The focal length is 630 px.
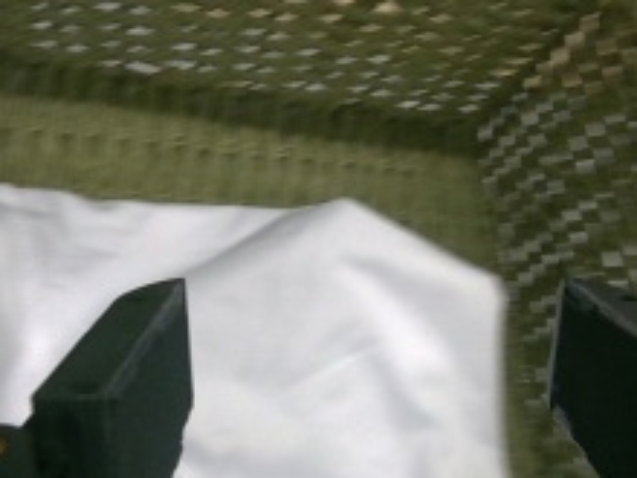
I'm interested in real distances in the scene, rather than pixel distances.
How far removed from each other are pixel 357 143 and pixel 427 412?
0.429 feet

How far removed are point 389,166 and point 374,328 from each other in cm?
10.2

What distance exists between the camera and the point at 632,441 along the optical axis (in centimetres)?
7.8

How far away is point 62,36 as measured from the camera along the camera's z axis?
0.244m

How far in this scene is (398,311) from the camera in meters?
0.214

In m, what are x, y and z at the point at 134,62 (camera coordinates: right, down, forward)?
(-0.074, -0.071, 0.258)

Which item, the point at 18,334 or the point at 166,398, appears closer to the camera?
the point at 166,398

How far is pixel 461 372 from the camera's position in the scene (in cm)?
21.9

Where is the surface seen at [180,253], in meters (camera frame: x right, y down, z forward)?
(-0.048, 0.005, 0.218)

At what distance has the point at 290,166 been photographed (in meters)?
0.273

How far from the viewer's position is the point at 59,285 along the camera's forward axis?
19.0 cm

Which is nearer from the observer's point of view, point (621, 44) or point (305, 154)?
point (621, 44)

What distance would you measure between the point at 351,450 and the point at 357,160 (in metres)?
0.134

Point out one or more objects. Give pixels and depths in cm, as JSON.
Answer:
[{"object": "cloth", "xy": [288, 409], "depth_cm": 20.1}, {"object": "basket wall", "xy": [577, 204], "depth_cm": 24.1}]

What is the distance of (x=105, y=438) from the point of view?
0.222ft

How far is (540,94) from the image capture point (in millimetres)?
269

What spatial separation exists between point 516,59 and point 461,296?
11.5 centimetres

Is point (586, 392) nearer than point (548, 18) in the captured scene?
Yes
